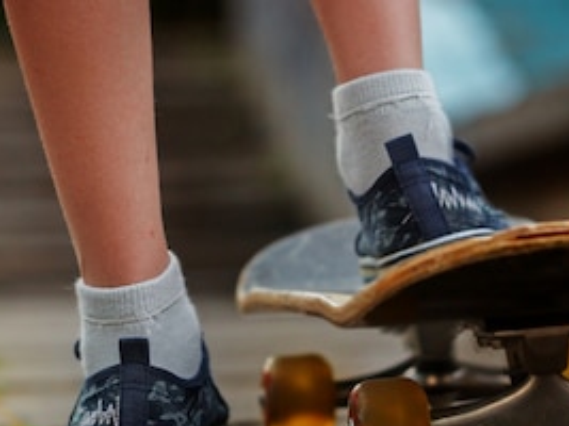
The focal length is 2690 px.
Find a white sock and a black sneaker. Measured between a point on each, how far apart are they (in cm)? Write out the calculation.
White sock: at (141, 322), depth ≈ 143.8 cm
Black sneaker: at (145, 422), depth ≈ 141.6 cm
Gap in the image plane ≈ 5.4 cm
Depth gap = 143.8 - 141.6 = 2.2 cm
Straight-line distance = √(gap in the image plane² + depth gap²) = √(5.4² + 2.2²) = 5.8 cm
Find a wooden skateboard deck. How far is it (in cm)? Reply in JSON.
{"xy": [506, 273], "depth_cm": 135.1}
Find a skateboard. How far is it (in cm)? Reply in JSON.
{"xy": [506, 316], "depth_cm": 142.2}
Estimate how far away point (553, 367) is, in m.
1.431
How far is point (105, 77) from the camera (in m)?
1.404
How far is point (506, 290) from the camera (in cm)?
137.8
